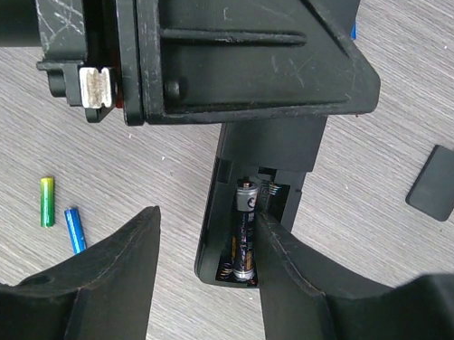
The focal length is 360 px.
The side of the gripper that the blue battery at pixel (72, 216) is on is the left.
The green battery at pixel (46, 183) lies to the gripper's left.
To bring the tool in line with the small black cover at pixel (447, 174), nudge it right.
